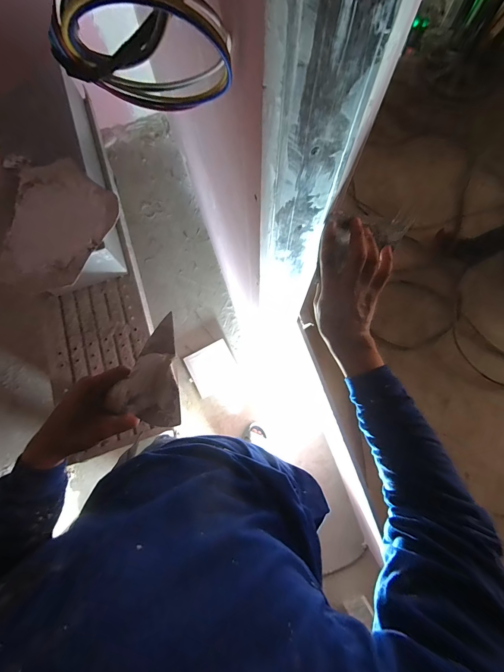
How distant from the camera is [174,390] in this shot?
1.021 feet

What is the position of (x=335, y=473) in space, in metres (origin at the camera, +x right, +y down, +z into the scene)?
(0.379, 0.627, 1.358)

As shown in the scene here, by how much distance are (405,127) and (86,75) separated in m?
2.51

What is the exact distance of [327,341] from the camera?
1.379ft

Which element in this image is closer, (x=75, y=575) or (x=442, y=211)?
(x=75, y=575)

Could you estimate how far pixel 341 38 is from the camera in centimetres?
18.1

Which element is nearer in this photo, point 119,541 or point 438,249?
point 119,541

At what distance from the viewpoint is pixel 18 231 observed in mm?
1059

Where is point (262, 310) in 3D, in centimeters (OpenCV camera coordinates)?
(5.4, -13.7, 158.9)

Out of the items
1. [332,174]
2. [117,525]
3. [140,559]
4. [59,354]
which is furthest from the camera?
[59,354]

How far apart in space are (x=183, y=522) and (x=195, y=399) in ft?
3.89

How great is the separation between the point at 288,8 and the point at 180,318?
1449 millimetres

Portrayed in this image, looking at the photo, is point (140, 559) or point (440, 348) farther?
point (440, 348)

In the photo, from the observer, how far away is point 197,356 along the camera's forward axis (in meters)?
1.49

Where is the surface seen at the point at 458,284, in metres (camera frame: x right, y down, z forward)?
(1.063, -0.266, 1.535)

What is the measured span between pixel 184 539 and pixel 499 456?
1648 mm

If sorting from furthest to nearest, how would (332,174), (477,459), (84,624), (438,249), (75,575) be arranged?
(438,249) > (477,459) > (332,174) > (75,575) > (84,624)

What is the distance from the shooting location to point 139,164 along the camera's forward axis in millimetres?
1793

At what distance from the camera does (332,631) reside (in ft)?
0.70

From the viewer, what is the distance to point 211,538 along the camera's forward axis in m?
0.27

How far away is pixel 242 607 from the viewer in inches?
8.27

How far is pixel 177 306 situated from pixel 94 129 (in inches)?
37.49

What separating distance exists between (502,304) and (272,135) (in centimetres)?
190.5
